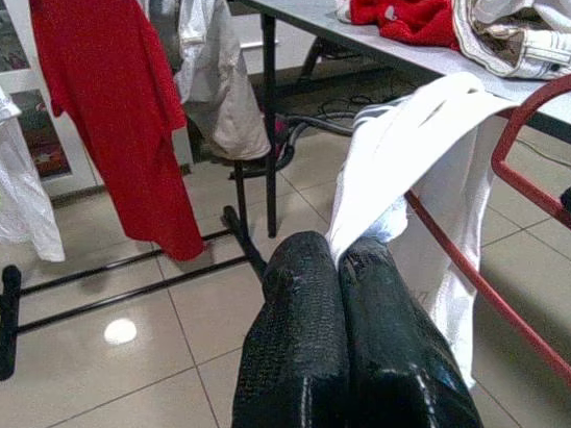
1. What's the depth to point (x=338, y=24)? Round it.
27 inches.
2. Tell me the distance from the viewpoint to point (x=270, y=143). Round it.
44 inches.
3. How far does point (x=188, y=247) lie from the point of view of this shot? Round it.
42 inches.
